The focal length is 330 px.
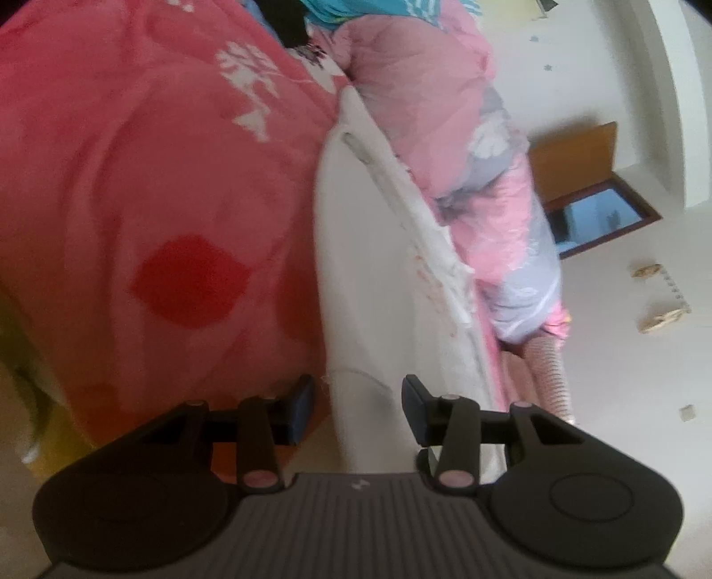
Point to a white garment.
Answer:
(378, 267)

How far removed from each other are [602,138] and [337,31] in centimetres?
251.3

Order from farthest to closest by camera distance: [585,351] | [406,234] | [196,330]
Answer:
[585,351]
[406,234]
[196,330]

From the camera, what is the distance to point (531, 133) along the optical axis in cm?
219.1

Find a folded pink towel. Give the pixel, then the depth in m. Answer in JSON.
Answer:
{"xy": [548, 370], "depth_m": 0.762}

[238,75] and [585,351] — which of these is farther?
[585,351]

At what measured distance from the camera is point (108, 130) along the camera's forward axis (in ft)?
0.29

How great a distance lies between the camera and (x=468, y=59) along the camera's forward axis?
1.600 ft

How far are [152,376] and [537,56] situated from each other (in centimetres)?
290.4

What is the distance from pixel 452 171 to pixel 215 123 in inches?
22.37

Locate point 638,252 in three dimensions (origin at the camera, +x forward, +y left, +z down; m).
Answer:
(1.660, -1.944, -0.365)

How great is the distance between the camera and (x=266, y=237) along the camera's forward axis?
0.17 meters

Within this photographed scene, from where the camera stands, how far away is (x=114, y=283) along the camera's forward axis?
0.10 metres

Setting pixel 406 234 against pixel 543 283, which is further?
pixel 543 283

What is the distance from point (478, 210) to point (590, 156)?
231.2 centimetres

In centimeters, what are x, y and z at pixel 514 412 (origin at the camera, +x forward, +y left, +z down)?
(8.6, -4.6, 3.2)

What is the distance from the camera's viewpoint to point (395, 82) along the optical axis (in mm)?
467

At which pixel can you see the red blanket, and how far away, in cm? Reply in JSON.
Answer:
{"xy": [156, 178], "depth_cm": 11.2}

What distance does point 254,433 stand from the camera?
0.08 meters

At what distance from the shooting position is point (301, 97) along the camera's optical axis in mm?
290
